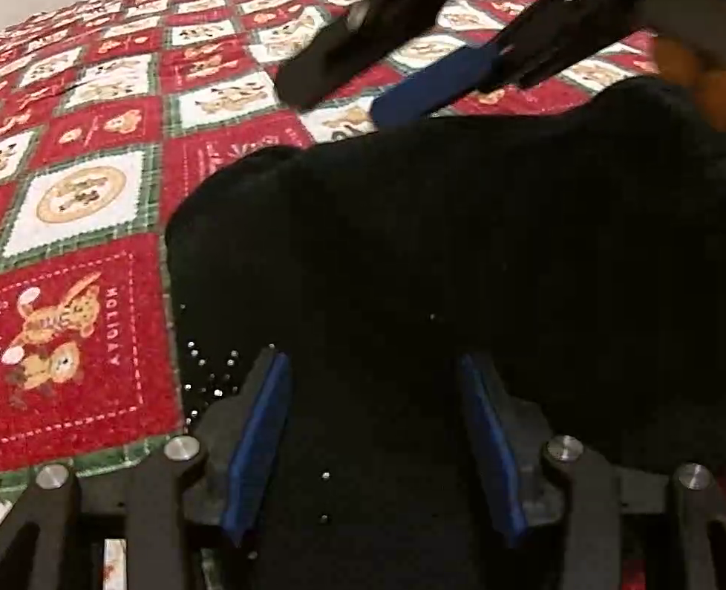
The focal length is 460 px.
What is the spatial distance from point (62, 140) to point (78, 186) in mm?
79

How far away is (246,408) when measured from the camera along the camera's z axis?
0.300 ft

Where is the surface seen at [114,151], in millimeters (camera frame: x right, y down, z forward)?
(-147, -80, 228)

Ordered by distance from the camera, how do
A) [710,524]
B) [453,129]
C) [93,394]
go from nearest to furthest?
1. [710,524]
2. [93,394]
3. [453,129]

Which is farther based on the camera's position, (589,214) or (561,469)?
(589,214)

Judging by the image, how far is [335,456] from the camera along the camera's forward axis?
0.341ft

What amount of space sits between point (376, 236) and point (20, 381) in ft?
0.437

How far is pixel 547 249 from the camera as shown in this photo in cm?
13.0

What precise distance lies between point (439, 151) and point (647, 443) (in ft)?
0.371

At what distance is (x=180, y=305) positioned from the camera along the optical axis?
0.134 meters

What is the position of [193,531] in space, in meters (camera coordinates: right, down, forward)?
(-0.028, 0.040, 0.064)

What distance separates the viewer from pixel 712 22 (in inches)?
2.43

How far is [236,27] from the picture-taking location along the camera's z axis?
1.427ft

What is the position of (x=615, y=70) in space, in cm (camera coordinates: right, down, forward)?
(19.6, -16.8, 28.0)

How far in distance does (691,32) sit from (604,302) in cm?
8.0

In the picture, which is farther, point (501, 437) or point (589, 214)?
point (589, 214)

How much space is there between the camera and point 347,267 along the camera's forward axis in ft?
0.435

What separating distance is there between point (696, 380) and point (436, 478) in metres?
0.082

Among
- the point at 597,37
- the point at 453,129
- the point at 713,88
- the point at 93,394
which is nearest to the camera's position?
the point at 713,88

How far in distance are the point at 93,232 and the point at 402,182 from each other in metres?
0.136

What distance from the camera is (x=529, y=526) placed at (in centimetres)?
6.3

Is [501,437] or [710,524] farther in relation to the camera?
[501,437]

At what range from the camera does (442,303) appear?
0.126 m
